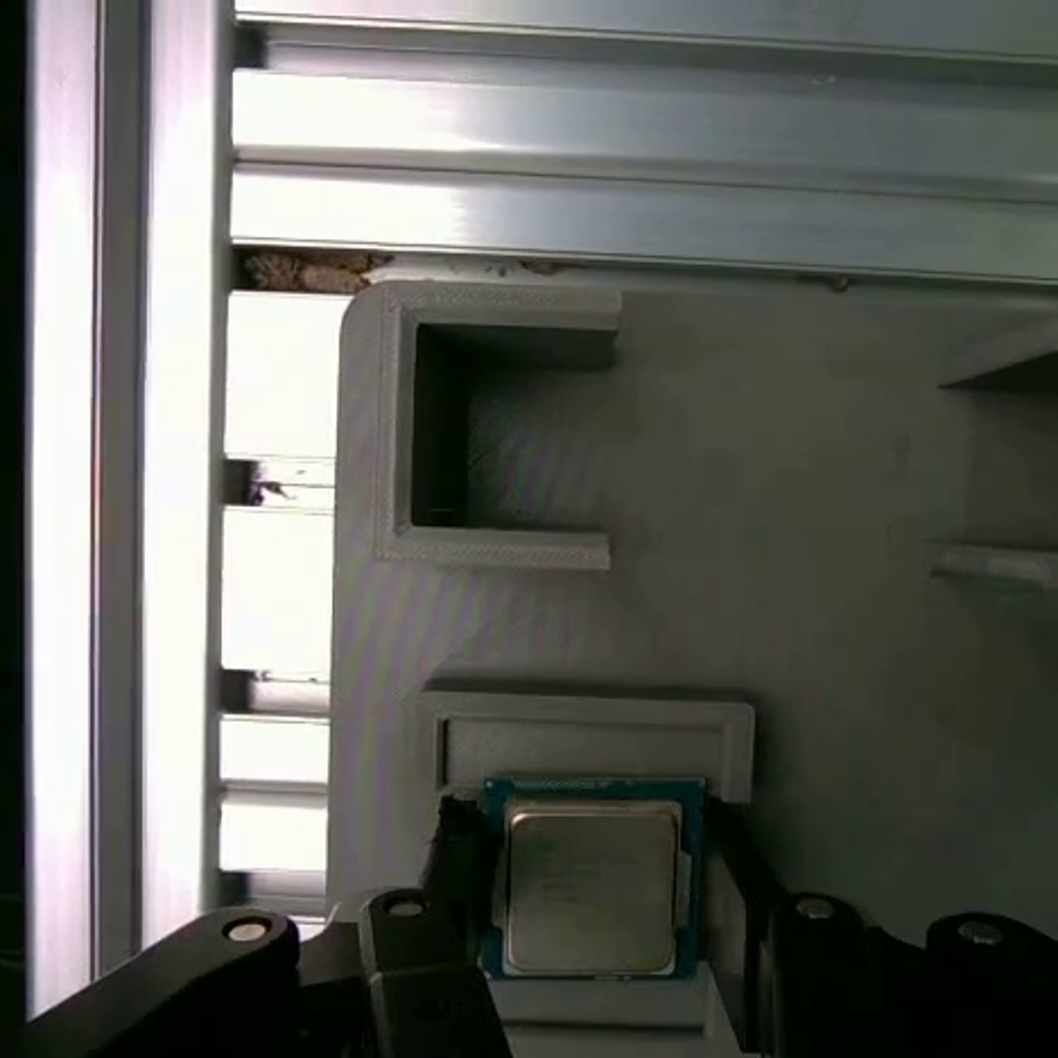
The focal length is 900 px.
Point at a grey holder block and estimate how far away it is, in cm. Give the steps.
Pixel: (480, 735)
Endpoints: (422, 739), (752, 752)
Apparent size = √((752 − 422)² + (752 − 739)²) = 330 px
True size ≈ 5.7 cm
Distance from the camera = focal length × true size / apparent size = 900 × 5.7 / 330 = 15.5 cm
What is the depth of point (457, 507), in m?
0.156
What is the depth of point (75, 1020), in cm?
8.4
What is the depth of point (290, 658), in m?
0.171
